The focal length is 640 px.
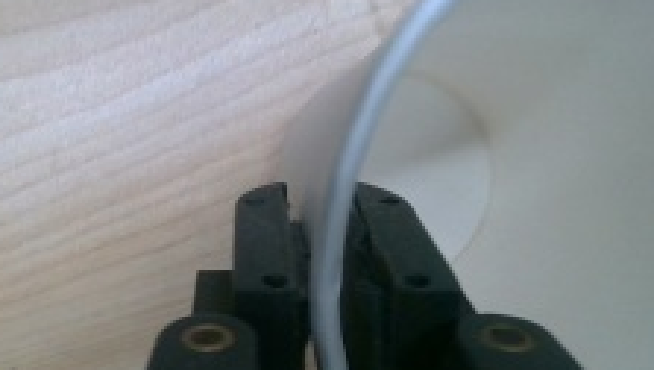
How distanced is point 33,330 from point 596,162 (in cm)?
16.3

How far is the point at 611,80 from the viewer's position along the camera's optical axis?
0.156m

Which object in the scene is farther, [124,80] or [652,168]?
[124,80]

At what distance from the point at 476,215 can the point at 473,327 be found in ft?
0.419

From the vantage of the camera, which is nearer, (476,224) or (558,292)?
(558,292)

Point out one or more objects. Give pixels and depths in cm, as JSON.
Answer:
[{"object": "cup", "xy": [640, 171], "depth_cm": 16.3}]

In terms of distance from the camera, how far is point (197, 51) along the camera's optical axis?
0.601 feet

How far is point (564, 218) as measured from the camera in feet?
0.599

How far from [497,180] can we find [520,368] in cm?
13.5

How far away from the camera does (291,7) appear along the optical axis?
0.612ft

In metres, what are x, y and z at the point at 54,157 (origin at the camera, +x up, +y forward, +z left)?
(0.008, 0.178, 0.080)

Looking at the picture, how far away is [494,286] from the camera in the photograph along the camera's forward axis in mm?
190

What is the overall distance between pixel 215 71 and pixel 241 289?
11.8 cm

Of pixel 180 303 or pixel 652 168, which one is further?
pixel 180 303

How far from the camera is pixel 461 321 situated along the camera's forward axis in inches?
3.02

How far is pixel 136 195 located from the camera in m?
0.181

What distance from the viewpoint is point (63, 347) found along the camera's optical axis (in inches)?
7.07

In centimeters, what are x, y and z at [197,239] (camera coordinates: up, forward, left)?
(-1.6, 18.4, 3.8)
